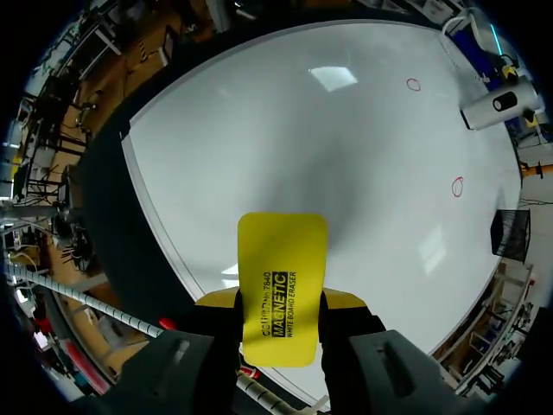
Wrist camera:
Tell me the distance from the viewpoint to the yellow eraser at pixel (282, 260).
9.0 cm
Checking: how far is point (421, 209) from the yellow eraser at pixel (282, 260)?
17.7 cm
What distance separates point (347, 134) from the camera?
16.2 cm
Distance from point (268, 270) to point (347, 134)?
14.8 cm
